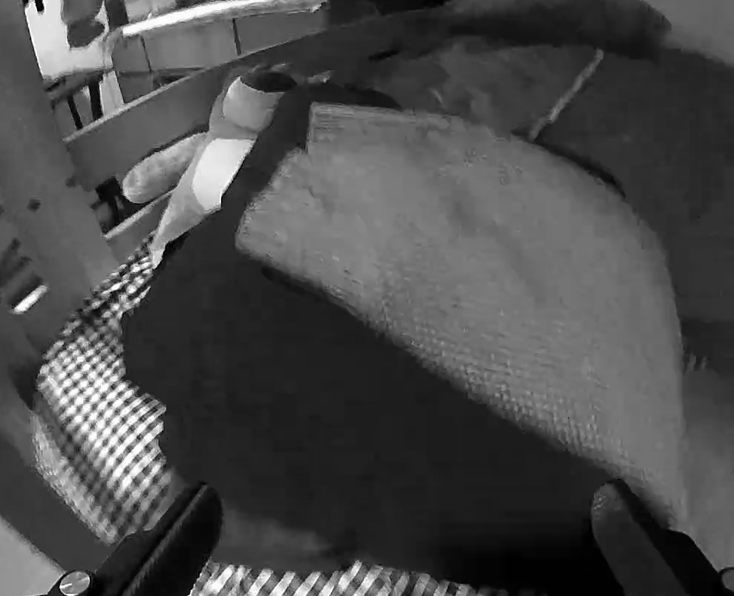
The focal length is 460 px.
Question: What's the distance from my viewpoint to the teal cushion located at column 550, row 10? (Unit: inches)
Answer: It's 24.3 inches away.

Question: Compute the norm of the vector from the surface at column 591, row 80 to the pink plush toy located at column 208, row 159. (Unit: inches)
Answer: Just about 21.5 inches.

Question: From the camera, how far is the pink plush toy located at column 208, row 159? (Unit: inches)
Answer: It's 19.5 inches away.

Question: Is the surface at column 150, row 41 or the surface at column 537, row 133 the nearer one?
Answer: The closer one is the surface at column 537, row 133.

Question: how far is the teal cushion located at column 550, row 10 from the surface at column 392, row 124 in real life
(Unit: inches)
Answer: Just about 26.6 inches.

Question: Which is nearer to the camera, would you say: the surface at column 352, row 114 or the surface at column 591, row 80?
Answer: The closer one is the surface at column 352, row 114.

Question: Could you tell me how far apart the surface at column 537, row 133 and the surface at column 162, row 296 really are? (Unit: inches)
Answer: Around 18.8 inches, point to point.

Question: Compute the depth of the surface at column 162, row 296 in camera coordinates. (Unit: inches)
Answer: That's 7.3 inches.

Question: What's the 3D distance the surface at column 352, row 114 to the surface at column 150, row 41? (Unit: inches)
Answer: ~53.3 inches

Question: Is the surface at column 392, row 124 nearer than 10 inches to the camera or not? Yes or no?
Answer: Yes.

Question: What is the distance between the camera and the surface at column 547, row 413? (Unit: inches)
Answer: 4.9 inches from the camera.

